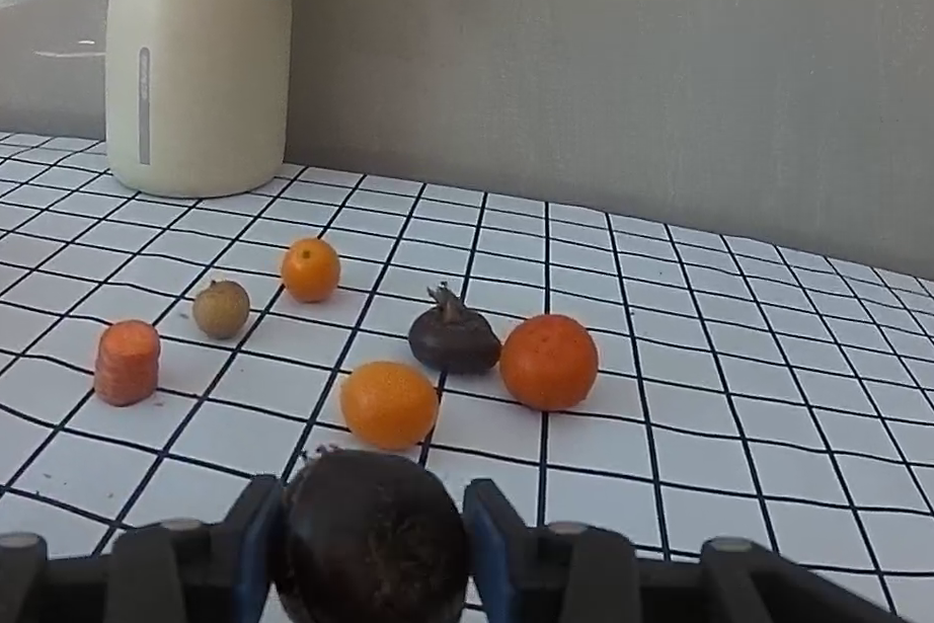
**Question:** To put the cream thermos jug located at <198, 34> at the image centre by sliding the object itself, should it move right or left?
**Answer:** right

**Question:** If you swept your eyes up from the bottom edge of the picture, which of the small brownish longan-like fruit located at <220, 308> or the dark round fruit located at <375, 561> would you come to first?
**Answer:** the dark round fruit

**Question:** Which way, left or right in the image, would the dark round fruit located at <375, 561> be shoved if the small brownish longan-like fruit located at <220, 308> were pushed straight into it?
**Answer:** right

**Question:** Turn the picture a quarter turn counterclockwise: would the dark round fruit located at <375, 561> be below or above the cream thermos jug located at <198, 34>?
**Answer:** above

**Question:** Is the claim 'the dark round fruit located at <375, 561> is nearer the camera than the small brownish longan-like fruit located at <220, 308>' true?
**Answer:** yes

